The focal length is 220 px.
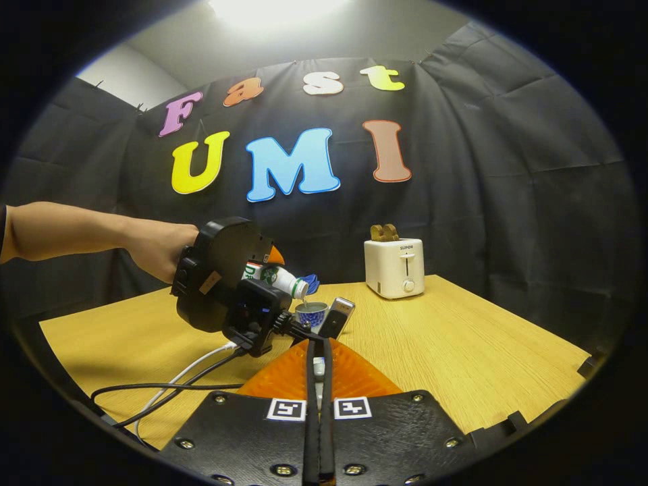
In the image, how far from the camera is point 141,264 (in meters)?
0.162

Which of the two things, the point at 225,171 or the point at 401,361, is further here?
the point at 225,171

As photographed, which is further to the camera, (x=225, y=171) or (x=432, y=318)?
(x=225, y=171)

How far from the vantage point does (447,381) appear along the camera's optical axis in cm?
16.9

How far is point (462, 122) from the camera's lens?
2.125 feet

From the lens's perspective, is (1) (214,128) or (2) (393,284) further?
(1) (214,128)

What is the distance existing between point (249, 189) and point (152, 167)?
1.997 feet

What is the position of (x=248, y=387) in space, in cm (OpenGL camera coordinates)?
(-3.3, -7.4, -7.2)

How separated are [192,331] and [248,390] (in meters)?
0.409

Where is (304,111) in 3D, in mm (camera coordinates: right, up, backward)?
(-76, 648, -760)

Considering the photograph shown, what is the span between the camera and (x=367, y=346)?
30.0 cm

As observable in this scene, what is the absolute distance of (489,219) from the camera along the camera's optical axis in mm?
621

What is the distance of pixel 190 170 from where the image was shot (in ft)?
2.481

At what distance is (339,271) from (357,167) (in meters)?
0.441

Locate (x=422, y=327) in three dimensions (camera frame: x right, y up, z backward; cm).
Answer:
(18.3, -17.3, -33.4)

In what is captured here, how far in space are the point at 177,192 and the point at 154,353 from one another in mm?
777

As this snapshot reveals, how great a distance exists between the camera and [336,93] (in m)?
0.753

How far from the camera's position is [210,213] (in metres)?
0.765

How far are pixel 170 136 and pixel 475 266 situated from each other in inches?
60.91

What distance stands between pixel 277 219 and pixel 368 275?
0.389 meters

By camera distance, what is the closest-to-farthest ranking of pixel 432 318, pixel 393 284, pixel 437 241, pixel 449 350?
pixel 449 350 → pixel 432 318 → pixel 393 284 → pixel 437 241

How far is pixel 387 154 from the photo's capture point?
74.3 centimetres

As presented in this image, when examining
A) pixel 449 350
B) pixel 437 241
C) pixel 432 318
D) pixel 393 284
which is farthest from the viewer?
pixel 437 241
